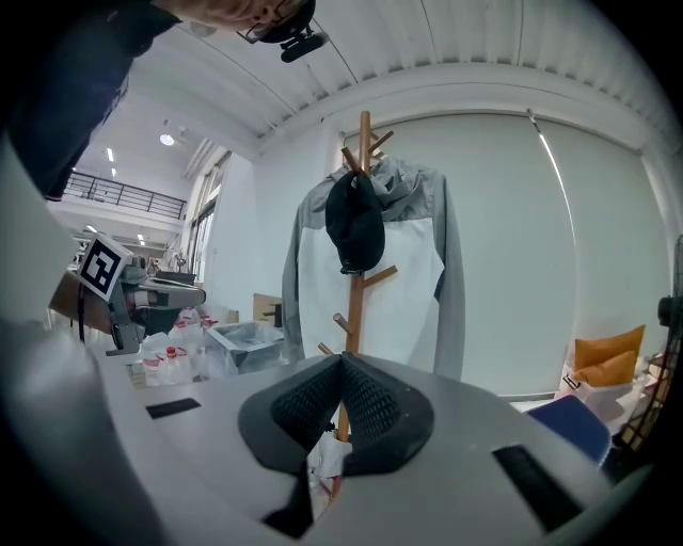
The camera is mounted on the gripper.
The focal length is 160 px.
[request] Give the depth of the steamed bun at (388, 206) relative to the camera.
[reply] Not found
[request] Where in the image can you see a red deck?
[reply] Not in the image
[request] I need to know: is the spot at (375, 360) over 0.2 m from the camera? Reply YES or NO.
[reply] NO
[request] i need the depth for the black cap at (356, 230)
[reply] 0.30 m
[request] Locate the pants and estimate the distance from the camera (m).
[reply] No pants visible
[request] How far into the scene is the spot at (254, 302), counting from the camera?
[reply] 1.34 m
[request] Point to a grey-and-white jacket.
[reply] (376, 290)
